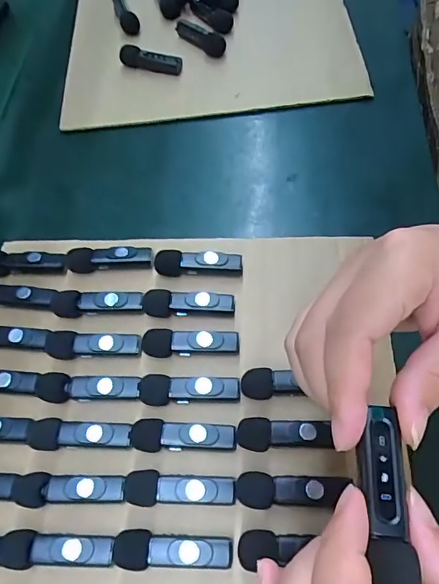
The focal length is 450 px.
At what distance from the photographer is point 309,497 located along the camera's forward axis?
253mm

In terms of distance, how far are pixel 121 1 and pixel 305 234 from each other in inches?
14.18

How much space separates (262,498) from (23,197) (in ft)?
1.021

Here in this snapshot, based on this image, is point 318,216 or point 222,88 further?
point 222,88

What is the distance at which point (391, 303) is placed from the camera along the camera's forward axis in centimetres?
16.8

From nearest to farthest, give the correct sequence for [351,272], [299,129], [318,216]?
1. [351,272]
2. [318,216]
3. [299,129]

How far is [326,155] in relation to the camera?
0.393 metres

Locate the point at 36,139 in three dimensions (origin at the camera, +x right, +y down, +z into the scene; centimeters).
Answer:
(-17.1, -14.2, 42.4)

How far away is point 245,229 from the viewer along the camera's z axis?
0.370 m

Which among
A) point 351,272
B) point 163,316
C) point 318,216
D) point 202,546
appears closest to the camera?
point 351,272

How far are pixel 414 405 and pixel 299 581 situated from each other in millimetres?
73

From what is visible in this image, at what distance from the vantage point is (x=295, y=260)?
339 mm

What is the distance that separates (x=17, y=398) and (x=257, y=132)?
29.8 cm

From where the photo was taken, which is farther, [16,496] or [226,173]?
[226,173]

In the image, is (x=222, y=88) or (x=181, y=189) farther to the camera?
(x=222, y=88)

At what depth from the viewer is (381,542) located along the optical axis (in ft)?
0.488

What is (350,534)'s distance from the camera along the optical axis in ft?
0.475

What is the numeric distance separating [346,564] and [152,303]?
0.219 meters

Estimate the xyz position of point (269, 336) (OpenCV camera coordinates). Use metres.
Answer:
(0.034, 0.030, 0.306)

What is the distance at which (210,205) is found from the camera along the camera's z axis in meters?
0.382

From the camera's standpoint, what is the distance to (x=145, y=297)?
32.7 centimetres

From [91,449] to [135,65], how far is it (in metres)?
0.375

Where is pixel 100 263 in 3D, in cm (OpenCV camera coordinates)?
(-9.0, -2.2, 34.3)
